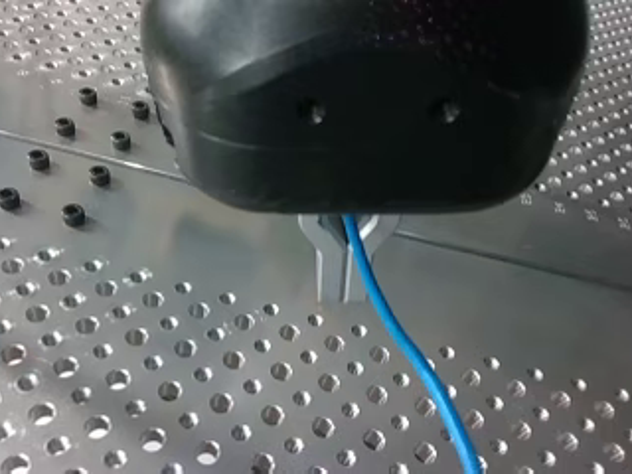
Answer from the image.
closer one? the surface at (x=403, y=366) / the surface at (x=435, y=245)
surface at (x=403, y=366)
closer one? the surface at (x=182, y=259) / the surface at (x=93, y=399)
surface at (x=93, y=399)
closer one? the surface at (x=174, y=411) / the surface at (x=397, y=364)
surface at (x=174, y=411)
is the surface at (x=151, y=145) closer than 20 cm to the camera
no
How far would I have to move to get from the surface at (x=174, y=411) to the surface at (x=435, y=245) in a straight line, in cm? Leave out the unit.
15.9
